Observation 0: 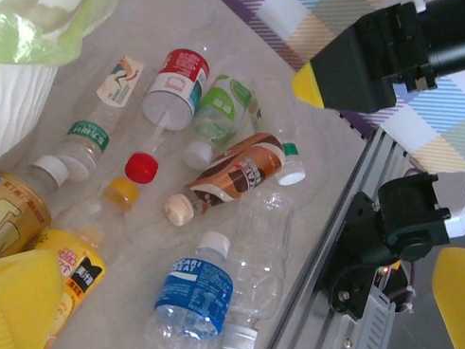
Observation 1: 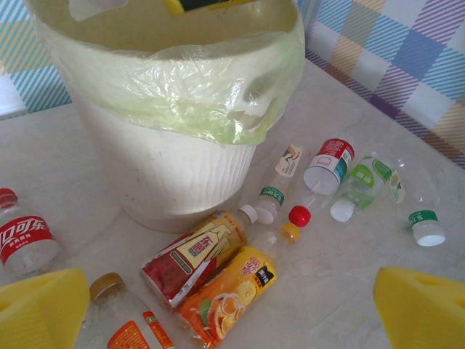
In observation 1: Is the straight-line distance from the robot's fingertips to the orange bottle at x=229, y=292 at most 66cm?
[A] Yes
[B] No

A

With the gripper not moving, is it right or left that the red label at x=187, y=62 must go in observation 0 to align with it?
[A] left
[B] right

B

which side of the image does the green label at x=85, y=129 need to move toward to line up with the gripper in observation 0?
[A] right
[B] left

A

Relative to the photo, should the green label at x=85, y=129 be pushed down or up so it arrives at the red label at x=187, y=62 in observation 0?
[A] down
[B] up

B

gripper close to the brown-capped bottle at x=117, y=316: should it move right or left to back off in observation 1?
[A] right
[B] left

A

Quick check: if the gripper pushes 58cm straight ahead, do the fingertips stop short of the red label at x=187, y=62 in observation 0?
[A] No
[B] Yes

A

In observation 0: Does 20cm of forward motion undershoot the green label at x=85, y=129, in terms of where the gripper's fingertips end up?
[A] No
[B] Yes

B

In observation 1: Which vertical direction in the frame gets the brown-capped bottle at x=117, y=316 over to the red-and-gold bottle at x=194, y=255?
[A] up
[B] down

A

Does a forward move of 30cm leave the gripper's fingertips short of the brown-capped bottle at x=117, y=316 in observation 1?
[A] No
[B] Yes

A

